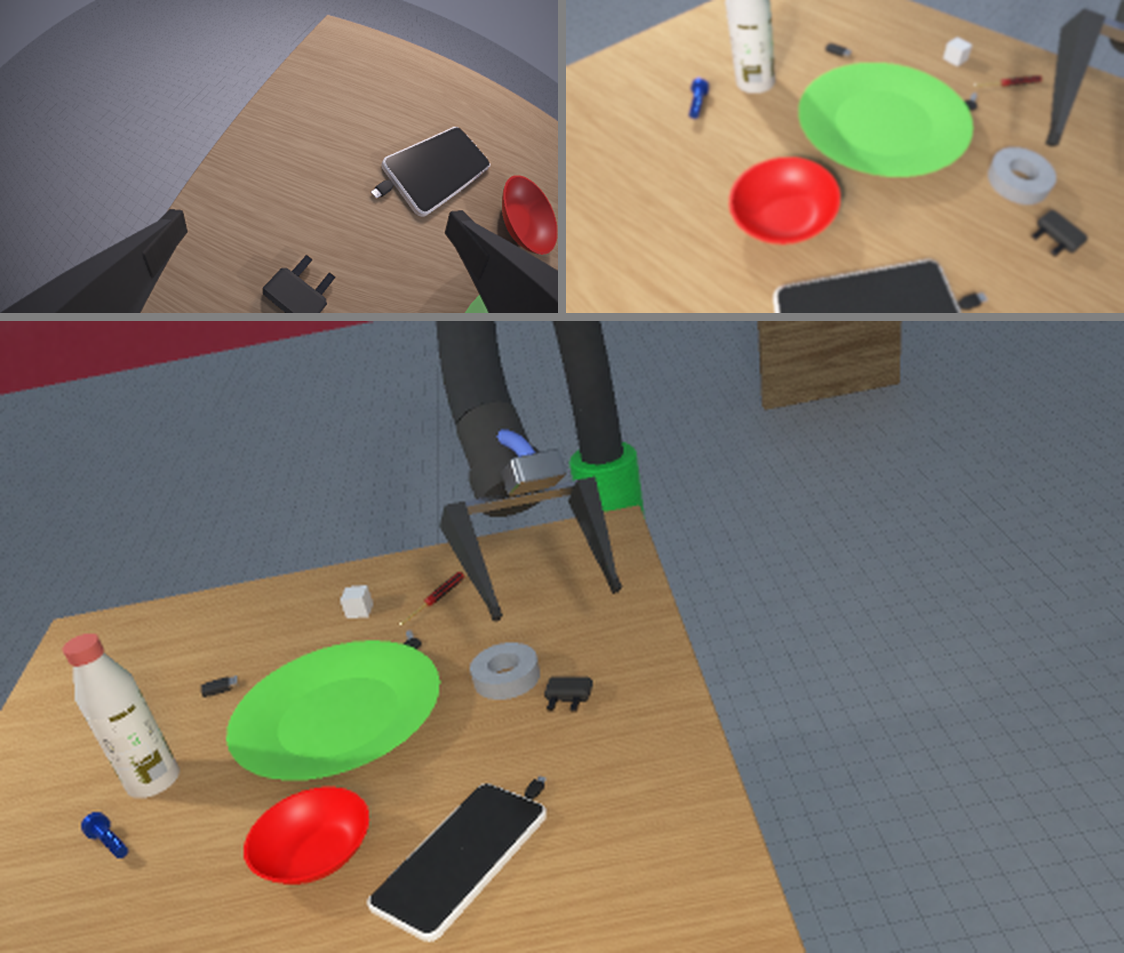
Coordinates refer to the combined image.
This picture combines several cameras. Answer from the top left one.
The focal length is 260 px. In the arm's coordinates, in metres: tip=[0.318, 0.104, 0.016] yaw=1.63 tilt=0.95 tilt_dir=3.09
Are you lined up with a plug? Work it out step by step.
Plug: pixel (297, 294)
Going straight down, the gripper lands at: (293, 276)
Error right in the picture ≈ 0.003 m
Error up in the picture ≈ -0.013 m
Picture right, in the arm's axes = (cos(yaw), sin(yaw)) = (cos(1.63), sin(1.63)) = (-0.059, 0.998)
Picture up, in the arm's axes = (-sin(yaw), cos(yaw)) = (-0.998, -0.059)
Move = error right · picture right + error up · picture up = 0.003 · (-0.059, 0.998) + (-0.013) · (-0.998, -0.059) = (0.013, 0.004) m
New position = tip + move = (0.318, 0.104) + (0.013, 0.004) = (0.331, 0.108) m
Distance to move = √(0.013² + 0.004²) = 0.014 m
Lined up (within 0.02 m)? 0.014 < 0.02, so yes
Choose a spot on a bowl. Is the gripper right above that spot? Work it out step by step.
Bowl: pixel (528, 214)
Going straight down, the gripper lands at: (293, 276)
Error right in the picture ≈ 0.290 m
Error up in the picture ≈ 0.057 m
Picture right, in the arm's axes = (cos(yaw), sin(yaw)) = (cos(1.63), sin(1.63)) = (-0.059, 0.998)
Picture up, in the arm's axes = (-sin(yaw), cos(yaw)) = (-0.998, -0.059)
Move = error right · picture right + error up · picture up = 0.290 · (-0.059, 0.998) + 0.057 · (-0.998, -0.059) = (-0.074, 0.286) m
New position = tip + move = (0.318, 0.104) + (-0.074, 0.286) = (0.244, 0.390) m
Distance to move = √((-0.074)² + 0.286²) = 0.295 m
Lined up (within 0.02 m)? 0.295 ≥ 0.02, so no
